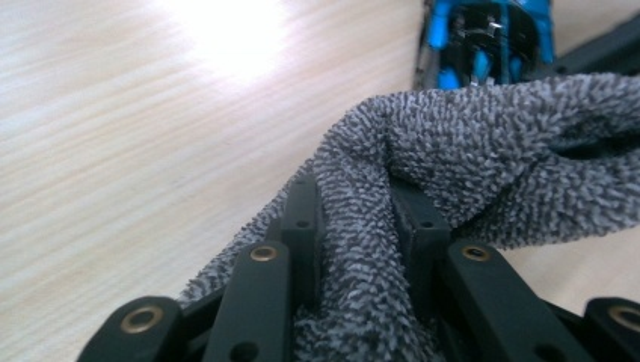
Can you tell if the grey terry cloth at (455, 151) is more than 17 cm away from the camera?
no
Depth reading at the car at (489, 36)? Answer in cm.
approx. 15 cm
Depth estimate for point (355, 68), please. Answer in cm.
approx. 18 cm
How much distance separates the camera from point (405, 198)? Answer in cm.
approx. 8 cm
What distance separates the car at (489, 36) from the grey terry cloth at (455, 151)? Answer in cm.
approx. 10 cm
Would point (476, 284) be farther from the viewpoint than point (356, 148)?
no
the camera and point (38, 311) less than 20 cm apart?
yes
